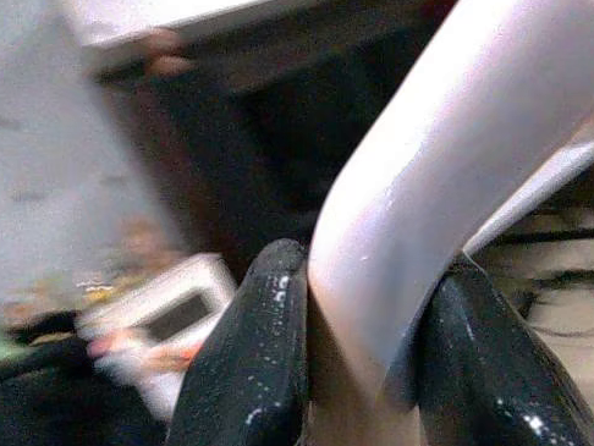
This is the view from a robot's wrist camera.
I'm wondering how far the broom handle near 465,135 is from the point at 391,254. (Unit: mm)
About 20mm, straight-line.
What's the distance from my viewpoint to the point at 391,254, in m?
Roughly 0.071m.
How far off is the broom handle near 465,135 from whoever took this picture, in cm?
Somewhere near 6.8cm.
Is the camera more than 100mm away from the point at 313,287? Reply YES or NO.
NO
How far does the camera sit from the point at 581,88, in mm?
The camera is 65mm from the point at 581,88.
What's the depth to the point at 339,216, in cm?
I'd estimate 7.6cm.
